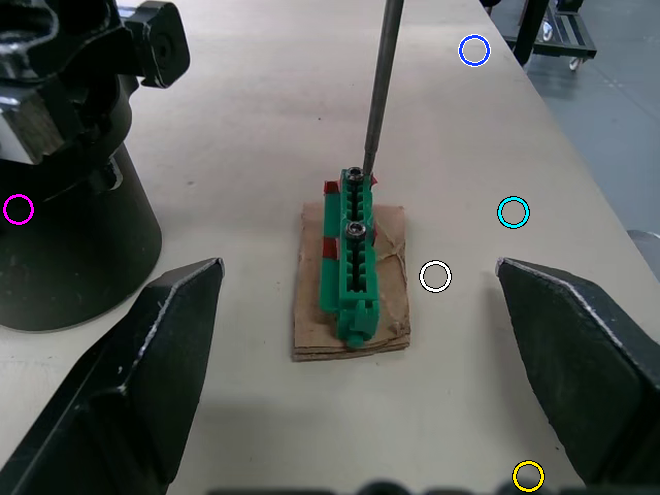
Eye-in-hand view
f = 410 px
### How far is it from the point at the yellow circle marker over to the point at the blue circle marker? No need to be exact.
201mm

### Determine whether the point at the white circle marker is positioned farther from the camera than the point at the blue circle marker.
No

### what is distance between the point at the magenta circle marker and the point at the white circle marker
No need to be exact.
94mm

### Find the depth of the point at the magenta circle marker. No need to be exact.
70mm

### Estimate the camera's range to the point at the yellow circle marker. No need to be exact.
77mm

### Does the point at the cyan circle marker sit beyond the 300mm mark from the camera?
No

